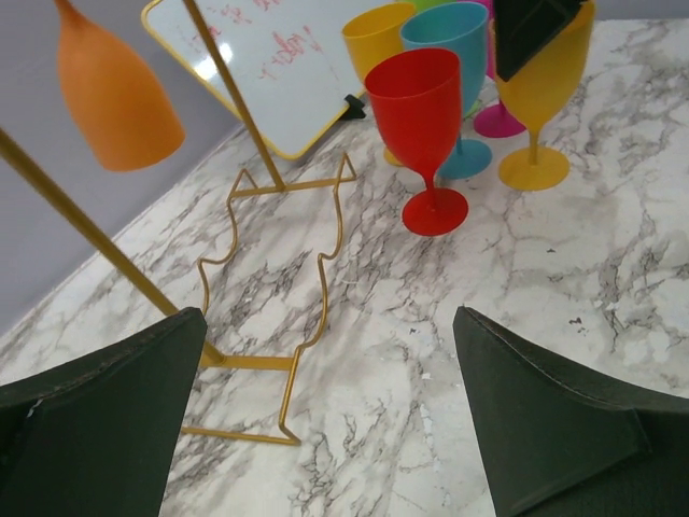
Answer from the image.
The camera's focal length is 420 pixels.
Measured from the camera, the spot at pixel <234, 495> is 344mm away.
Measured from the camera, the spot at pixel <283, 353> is 419mm away.
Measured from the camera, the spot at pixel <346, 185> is 560mm away.
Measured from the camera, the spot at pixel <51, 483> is 73mm away.
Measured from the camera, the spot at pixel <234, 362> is 371mm away.
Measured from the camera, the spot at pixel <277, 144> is 598mm away.
